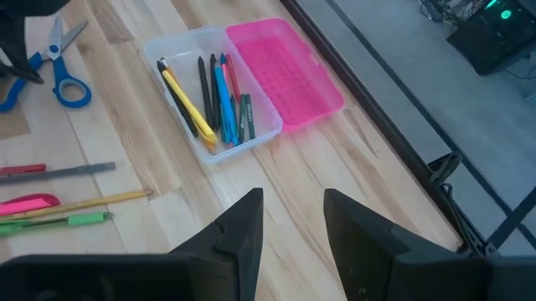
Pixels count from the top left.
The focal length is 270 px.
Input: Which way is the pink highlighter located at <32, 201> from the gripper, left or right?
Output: Should be left.
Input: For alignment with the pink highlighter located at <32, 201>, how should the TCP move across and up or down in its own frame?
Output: Move 27 cm left and 10 cm down.
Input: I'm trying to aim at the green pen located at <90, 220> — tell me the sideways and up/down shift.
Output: 22 cm left and 13 cm down.
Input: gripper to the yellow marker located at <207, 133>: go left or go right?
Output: For the yellow marker located at <207, 133>, it's left.
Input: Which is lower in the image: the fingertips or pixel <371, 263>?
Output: In the image, pixel <371, 263> appears lower than the fingertips.
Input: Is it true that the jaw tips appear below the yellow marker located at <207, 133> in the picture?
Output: Yes.
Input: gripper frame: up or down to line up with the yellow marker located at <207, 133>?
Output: You'd move down.
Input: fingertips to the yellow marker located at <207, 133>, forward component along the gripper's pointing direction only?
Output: 27 cm forward.
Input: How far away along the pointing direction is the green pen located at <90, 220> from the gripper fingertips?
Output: Looks like 17 cm.
